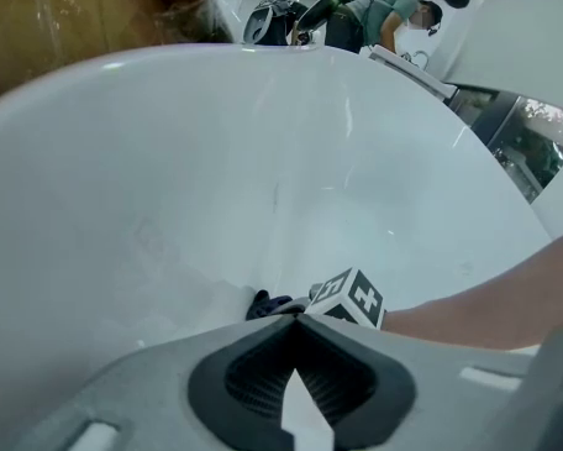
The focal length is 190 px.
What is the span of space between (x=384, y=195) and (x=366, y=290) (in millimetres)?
624

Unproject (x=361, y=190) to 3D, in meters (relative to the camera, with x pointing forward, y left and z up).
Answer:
(0.710, -0.323, 0.142)

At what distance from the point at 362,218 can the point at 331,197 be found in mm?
147

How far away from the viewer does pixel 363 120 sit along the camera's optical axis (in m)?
0.647

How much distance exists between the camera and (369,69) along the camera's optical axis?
0.583m

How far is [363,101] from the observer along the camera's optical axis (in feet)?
2.049

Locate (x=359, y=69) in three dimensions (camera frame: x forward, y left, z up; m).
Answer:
(0.577, -0.302, 0.628)

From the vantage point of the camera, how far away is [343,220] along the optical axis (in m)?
0.658

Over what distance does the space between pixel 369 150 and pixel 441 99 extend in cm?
68.3

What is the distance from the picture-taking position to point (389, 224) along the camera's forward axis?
0.671 m

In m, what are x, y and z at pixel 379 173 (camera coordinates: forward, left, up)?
(0.684, -0.398, 0.214)

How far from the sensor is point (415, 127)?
23.61 inches

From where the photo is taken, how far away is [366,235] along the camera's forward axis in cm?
64.4

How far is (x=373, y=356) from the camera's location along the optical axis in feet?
0.188

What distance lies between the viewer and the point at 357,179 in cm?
70.6

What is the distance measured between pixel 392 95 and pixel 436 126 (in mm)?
225

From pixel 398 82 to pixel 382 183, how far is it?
18.29 inches

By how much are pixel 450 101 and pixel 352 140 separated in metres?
1.436
